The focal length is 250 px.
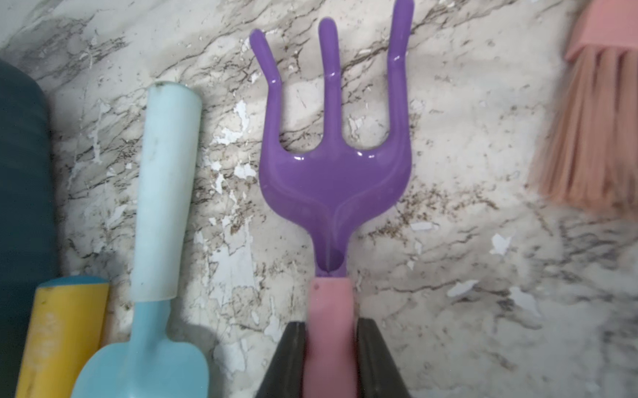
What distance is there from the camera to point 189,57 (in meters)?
0.162

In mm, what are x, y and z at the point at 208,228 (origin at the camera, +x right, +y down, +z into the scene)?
(-57, 14, 129)

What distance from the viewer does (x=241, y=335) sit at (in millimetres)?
112

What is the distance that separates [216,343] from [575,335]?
14.0cm

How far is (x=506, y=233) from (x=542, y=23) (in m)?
0.094

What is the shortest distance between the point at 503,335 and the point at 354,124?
100 mm

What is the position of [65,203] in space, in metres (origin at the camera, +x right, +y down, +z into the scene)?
(-0.161, 0.003, 0.159)

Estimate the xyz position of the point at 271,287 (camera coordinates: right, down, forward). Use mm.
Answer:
(-22, 38, 113)

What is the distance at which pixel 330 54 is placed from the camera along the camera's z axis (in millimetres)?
126

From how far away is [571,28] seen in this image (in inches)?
4.19

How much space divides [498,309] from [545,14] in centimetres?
12.6

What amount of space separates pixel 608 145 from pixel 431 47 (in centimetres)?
7.9

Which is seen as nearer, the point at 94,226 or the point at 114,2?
the point at 94,226

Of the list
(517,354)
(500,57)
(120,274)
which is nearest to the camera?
(517,354)

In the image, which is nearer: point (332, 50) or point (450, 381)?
point (450, 381)

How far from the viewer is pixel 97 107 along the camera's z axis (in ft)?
0.568

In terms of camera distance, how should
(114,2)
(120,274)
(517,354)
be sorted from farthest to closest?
(114,2)
(120,274)
(517,354)

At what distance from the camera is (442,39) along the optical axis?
120 mm

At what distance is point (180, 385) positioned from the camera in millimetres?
103

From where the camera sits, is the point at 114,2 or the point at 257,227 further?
the point at 114,2

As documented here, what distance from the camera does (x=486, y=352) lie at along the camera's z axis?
0.288 ft

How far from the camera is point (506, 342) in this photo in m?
0.087

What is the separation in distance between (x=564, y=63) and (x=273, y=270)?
0.506 feet
